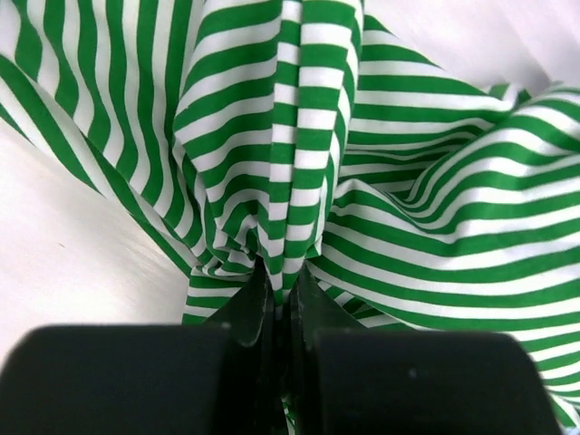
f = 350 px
- How much deeper does the spot at (373, 181) sit in the image than the spot at (202, 33)?
- 4.3 centimeters
- How far off is the spot at (173, 172) from whoever took this picture?
- 13.8 centimeters
- Is the spot at (6, 140) less than 30 centimeters out from the lens?
- yes
- Could you estimate how far the spot at (332, 261) is from the camera?
- 13.9 centimeters
